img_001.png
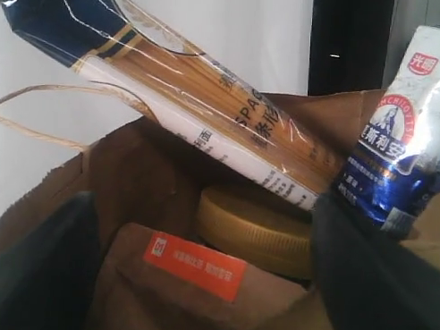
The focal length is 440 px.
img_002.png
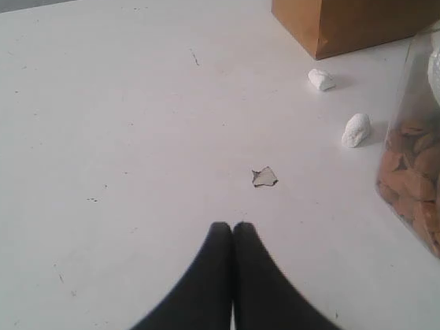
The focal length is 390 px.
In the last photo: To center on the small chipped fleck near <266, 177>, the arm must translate right.
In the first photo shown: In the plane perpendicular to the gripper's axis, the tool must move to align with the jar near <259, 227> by 1 inch to the right and 2 inches down.
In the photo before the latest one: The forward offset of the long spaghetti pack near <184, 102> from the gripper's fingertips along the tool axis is 4 inches.
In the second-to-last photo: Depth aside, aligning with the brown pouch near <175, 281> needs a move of 1 inch to the left and 3 inches down.
